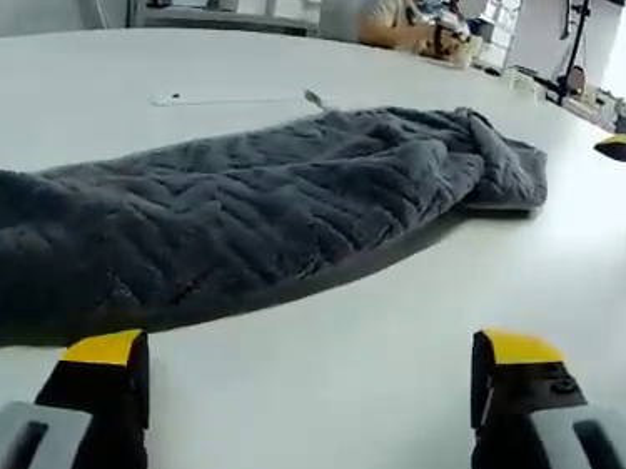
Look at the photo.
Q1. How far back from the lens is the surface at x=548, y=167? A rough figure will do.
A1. 46 centimeters

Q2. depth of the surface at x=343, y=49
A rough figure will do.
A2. 100 centimeters

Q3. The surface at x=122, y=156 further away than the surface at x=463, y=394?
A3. Yes

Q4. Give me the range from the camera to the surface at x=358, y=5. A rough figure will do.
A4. 157 centimeters

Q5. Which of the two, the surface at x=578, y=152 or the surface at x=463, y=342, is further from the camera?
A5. The surface at x=578, y=152

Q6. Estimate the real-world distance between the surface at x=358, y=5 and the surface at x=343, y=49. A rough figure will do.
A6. 85 centimeters

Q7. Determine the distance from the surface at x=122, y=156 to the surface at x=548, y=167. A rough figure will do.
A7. 56 centimeters

